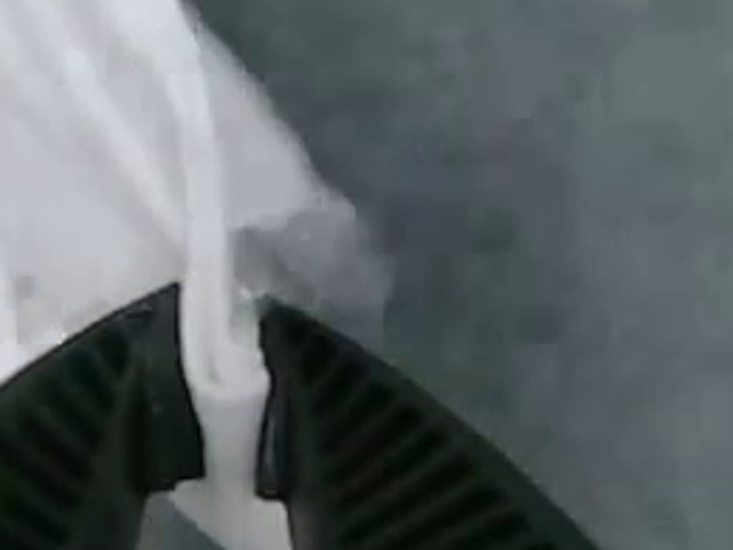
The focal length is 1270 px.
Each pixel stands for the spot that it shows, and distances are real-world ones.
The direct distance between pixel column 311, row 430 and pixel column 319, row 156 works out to 221 mm.
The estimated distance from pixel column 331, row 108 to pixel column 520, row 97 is 61 mm.
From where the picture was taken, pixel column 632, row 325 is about 387 mm away.
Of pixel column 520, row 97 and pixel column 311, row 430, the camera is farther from pixel column 520, row 97.
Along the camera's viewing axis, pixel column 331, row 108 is 329 mm out.
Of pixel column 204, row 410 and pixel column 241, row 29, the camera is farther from pixel column 241, row 29.
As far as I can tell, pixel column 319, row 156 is 329 mm from the camera.
